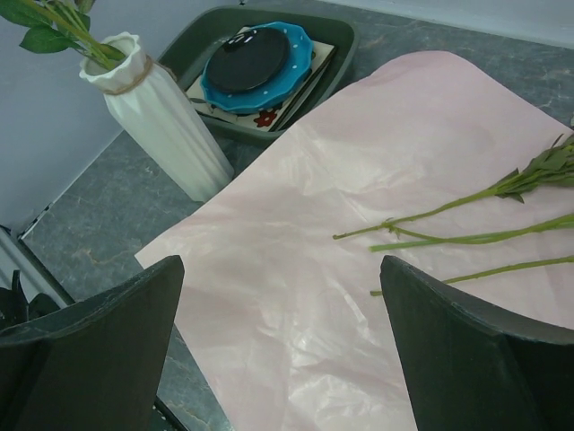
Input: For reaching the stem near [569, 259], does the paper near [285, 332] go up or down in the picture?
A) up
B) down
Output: A) up
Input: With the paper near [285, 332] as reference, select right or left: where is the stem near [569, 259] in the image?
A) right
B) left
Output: A) right
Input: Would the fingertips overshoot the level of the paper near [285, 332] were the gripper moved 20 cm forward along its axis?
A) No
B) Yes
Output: B) Yes
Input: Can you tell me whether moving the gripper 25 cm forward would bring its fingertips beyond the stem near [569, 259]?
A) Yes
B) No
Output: A) Yes
